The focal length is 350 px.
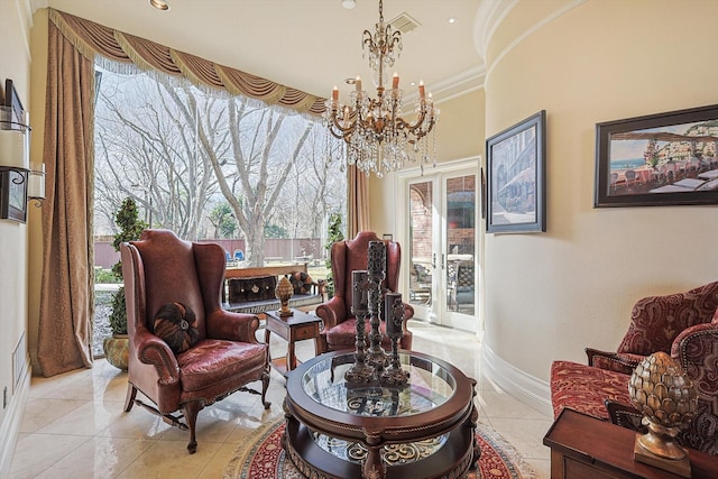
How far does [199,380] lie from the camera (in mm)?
2164

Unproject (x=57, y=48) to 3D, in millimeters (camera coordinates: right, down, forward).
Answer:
(-2807, -1777, 3260)

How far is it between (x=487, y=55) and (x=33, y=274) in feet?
15.8

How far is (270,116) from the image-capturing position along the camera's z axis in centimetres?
503

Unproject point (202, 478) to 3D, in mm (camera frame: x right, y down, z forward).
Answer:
(-839, 1281, 1875)

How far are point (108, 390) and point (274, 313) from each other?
1.45 m

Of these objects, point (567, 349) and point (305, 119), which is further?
point (305, 119)

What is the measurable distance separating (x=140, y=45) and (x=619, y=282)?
485 cm

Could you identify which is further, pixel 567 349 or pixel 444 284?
pixel 444 284

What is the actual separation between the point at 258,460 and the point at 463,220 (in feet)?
12.3

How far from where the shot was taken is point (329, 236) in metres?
5.45

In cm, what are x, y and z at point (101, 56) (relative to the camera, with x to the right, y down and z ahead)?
(-259, -184, 352)

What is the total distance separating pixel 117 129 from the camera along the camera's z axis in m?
3.89

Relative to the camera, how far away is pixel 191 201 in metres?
4.37

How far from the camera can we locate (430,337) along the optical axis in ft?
14.9

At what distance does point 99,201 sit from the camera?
3773mm

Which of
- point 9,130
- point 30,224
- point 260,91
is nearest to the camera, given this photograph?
point 9,130

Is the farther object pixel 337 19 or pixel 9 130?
pixel 337 19

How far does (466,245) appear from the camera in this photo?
4754 mm

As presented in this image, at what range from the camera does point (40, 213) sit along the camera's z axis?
3.22 m

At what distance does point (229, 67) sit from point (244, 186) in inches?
58.3

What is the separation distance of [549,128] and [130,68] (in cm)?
414

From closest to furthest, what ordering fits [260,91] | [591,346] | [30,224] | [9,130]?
[9,130] → [591,346] → [30,224] → [260,91]
